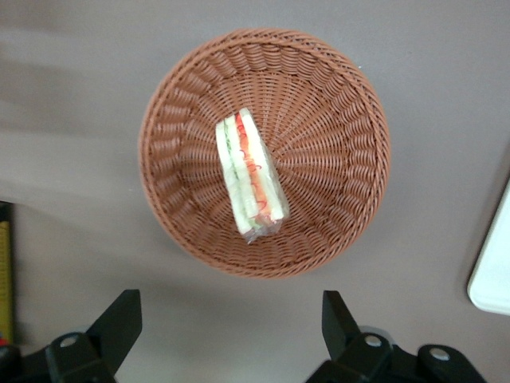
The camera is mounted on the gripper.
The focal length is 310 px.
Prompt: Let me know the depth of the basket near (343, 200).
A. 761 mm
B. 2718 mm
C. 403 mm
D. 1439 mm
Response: C

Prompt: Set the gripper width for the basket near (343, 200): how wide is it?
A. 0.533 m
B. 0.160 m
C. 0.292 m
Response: C

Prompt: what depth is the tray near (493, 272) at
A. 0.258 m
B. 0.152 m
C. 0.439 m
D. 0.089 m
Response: C

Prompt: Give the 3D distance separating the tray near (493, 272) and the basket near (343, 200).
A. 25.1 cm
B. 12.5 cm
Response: A

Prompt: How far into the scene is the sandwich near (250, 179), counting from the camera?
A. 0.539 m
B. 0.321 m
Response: B

